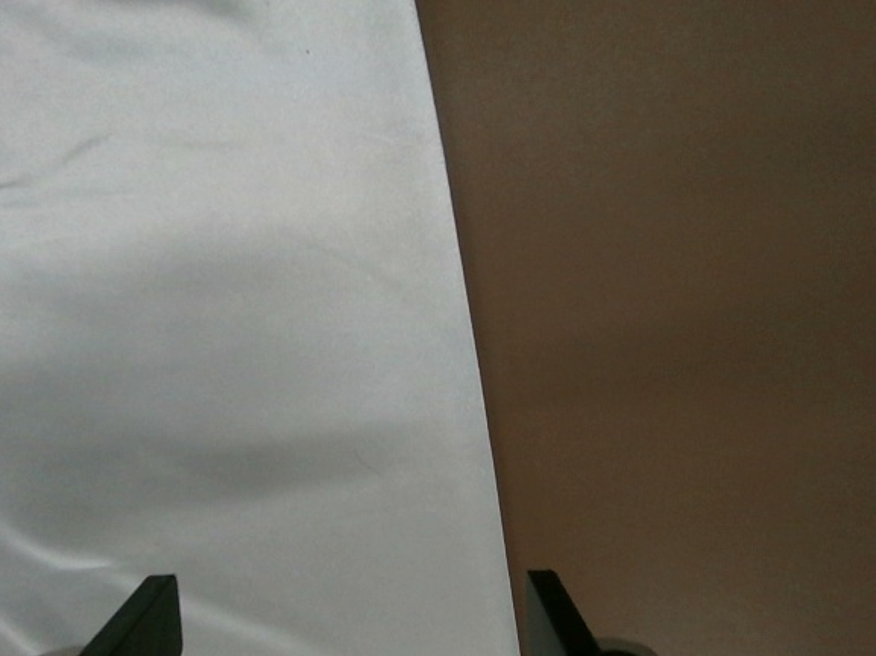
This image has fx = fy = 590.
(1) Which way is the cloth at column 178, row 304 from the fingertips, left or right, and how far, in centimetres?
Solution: Looks like 9.2 cm to the left.
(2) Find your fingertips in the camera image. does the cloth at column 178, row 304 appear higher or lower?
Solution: The cloth at column 178, row 304 is higher in the camera image.
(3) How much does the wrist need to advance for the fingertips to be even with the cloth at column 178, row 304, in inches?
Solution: Approx. 5.2 in.
